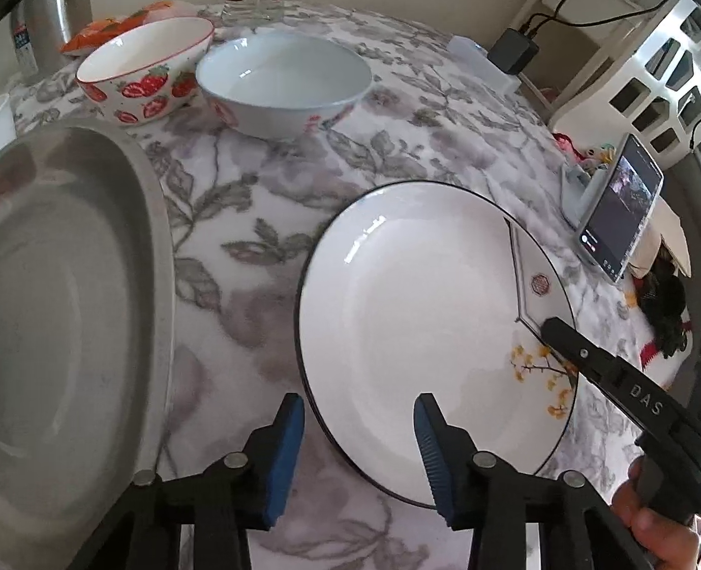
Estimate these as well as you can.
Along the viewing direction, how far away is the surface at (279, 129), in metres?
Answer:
0.161 metres from the camera.
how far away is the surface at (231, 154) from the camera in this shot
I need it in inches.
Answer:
Looks like 7.3 inches.
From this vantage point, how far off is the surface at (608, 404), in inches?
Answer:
Estimated at 7.6 inches.
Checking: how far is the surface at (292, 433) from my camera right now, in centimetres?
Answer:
9.2 centimetres, roughly.
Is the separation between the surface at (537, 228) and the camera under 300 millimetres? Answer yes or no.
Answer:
yes
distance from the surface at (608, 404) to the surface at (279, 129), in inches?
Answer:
Approximately 13.2 inches.
